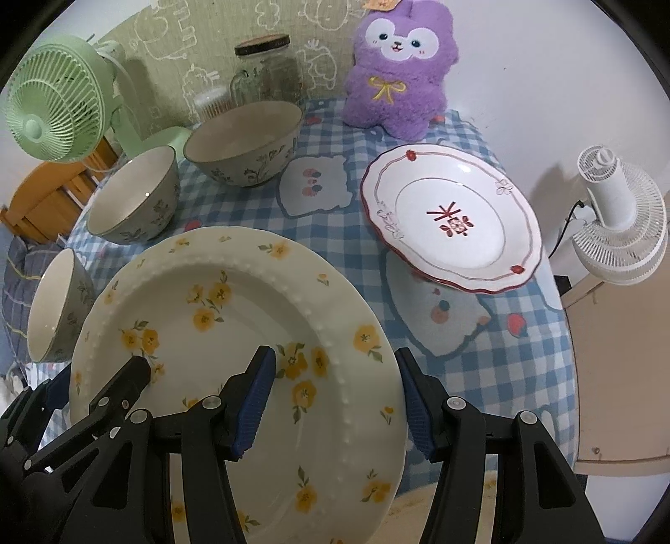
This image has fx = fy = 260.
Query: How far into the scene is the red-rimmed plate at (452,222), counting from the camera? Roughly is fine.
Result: 22 cm
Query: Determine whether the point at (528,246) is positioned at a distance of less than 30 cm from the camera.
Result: Yep
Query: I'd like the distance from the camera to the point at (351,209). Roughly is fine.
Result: 24 cm
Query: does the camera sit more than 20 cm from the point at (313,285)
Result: Nope
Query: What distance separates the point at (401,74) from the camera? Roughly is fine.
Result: 22 cm
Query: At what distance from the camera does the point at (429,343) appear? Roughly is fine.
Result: 18 cm
